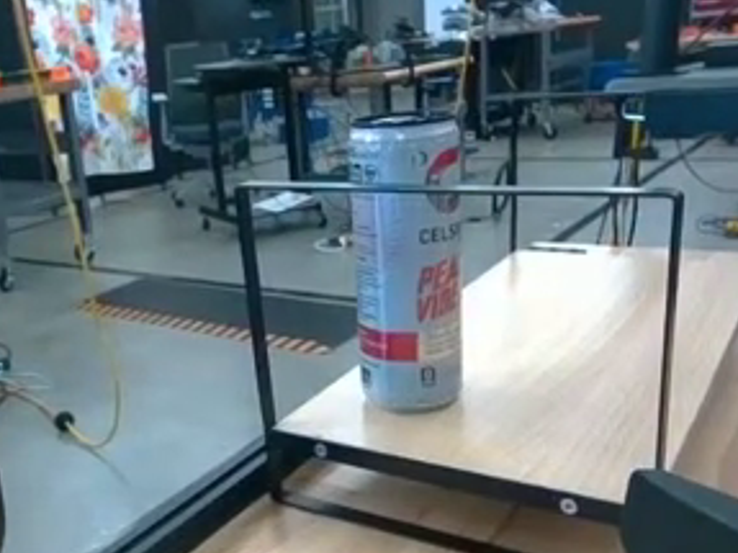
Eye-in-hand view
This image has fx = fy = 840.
the spot at (x=50, y=528) camera distance: 2.0m
the spot at (x=412, y=81)–the spot at (x=183, y=135) distance: 1.5m
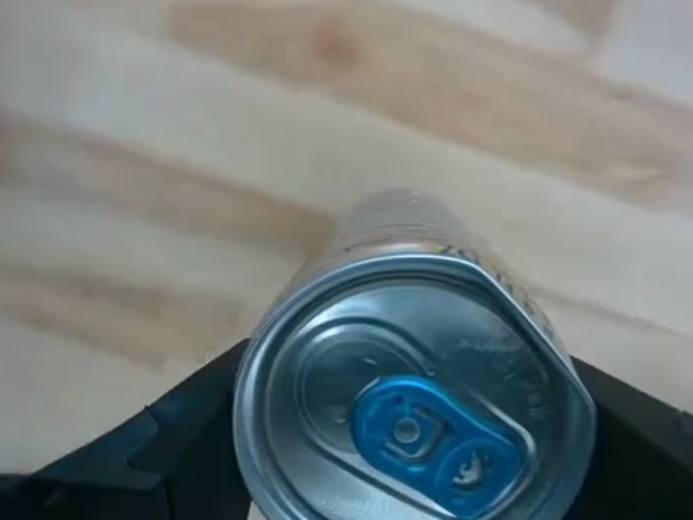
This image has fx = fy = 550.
the spot at (x=621, y=125) camera distance: 0.2m
the spot at (x=192, y=61)–the spot at (x=423, y=315) distance: 0.2m
